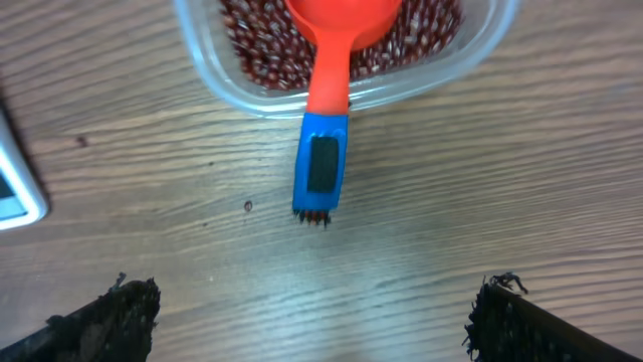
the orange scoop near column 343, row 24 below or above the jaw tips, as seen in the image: above
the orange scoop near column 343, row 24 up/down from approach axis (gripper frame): up 74 mm
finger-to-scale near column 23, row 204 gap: 278 mm
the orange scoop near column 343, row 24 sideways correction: right 12 mm
